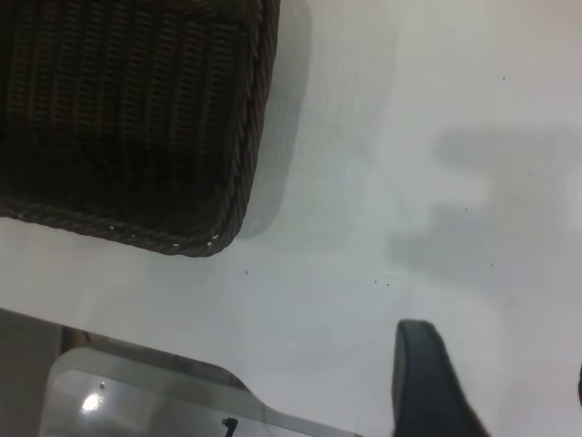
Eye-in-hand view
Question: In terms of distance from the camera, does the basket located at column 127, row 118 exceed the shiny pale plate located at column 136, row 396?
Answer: no

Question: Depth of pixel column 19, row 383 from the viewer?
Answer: about 1239 millimeters

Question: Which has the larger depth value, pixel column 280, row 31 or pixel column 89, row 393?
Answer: pixel column 89, row 393

